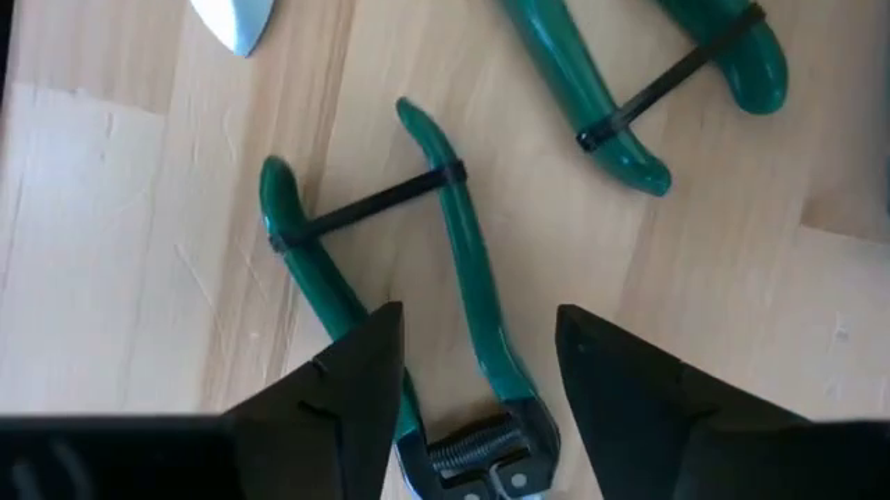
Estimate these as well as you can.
in my own camera frame should I move up or down so I'm pointing straight at the trowel blade at (232, 22) -> up
Measured only along the gripper's pointing direction, how far away from the fingertips is the trowel blade at (232, 22)? -> roughly 0.038 m
For the next grasp on the trowel blade at (232, 22), shift left or shift right? -> left
